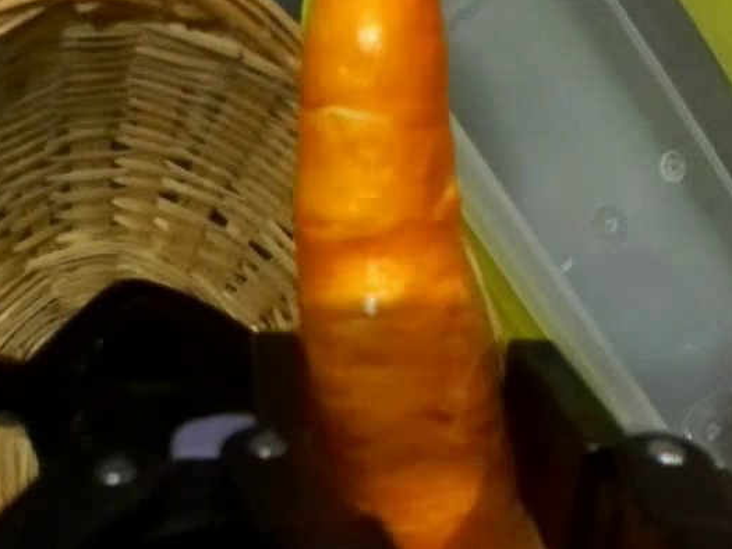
Query: Camera distance of the surface at (455, 376)? Report lengths in m.
Result: 0.158
Query: Let me know whether the carrot at pixel (379, 188) is farther from the camera than 0.11 m. True or false?
Result: true
Query: Less than 0.2 m from the camera: is that where the surface at (676, 354) is? True or false?
Result: false
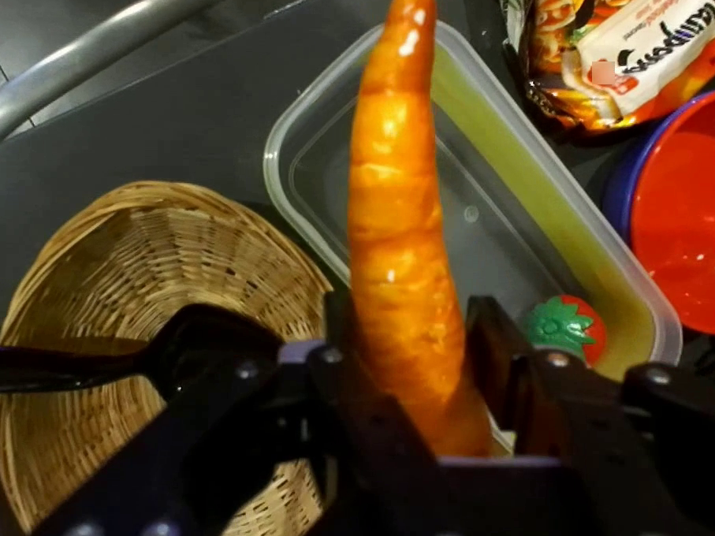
Query: Camera distance of the black spoon at pixel (1, 370)? Report lengths in m.
Result: 0.232
Query: Let me know whether the basket at pixel (121, 233) is farther from the camera than 0.4 m. True or false?
Result: false
Query: Less than 0.09 m from the camera: is that where the slim orange carrot at pixel (396, 217) is? True or false?
Result: false
